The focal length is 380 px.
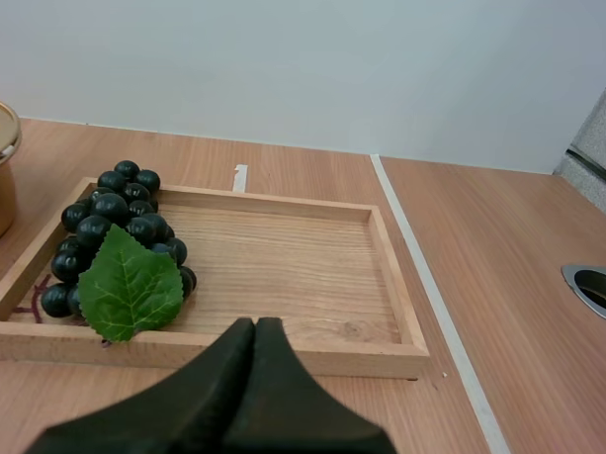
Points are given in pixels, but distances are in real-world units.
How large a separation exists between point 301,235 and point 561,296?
23.3 centimetres

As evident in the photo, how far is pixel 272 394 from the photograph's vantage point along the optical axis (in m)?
0.07

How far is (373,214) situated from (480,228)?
0.13 m

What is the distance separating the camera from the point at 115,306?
0.667ft

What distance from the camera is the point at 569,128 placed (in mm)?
490

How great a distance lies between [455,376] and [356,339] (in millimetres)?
70

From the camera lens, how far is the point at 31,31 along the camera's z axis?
39.0cm

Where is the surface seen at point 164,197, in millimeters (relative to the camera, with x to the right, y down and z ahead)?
(-121, -26, 333)

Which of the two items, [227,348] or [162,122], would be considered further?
[162,122]

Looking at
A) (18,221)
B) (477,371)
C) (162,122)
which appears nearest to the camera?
(477,371)

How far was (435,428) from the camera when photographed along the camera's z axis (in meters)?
0.22

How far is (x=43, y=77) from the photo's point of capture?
1.375 ft

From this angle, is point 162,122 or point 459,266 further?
point 162,122

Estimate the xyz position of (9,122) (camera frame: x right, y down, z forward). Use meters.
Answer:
(-0.217, -0.078, 0.280)

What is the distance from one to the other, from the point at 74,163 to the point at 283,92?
0.23 m

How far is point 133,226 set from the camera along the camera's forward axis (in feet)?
0.78

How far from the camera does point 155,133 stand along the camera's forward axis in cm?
46.3

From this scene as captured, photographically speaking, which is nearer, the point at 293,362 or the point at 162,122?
the point at 293,362

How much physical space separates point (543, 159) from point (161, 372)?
533 millimetres

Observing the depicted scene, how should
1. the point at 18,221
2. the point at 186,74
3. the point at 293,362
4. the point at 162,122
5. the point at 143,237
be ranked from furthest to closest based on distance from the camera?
the point at 162,122, the point at 186,74, the point at 18,221, the point at 143,237, the point at 293,362

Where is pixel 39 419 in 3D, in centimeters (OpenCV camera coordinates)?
(-13.6, 9.9, 19.4)

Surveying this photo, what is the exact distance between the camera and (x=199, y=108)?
1.478 feet

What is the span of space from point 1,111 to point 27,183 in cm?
7.6
